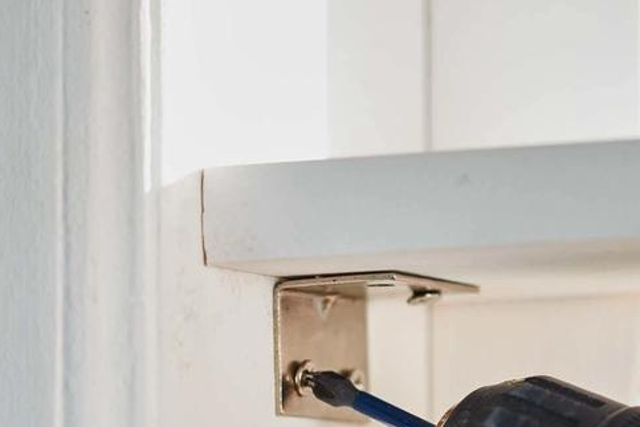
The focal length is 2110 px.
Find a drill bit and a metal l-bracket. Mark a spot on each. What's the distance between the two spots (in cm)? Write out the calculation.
Drill bit: pixel (365, 403), depth ~ 55.1 cm
Metal l-bracket: pixel (334, 330), depth ~ 57.6 cm
Offset in the image plane ~ 2.2 cm
Depth offset = 57.6 - 55.1 = 2.5 cm
Total distance = sqrt(offset in the image plane**2 + depth offset**2) = sqrt(2.2**2 + 2.5**2) = 3.3 cm
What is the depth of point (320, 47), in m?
0.566
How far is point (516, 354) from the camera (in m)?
0.641
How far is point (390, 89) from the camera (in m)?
0.614
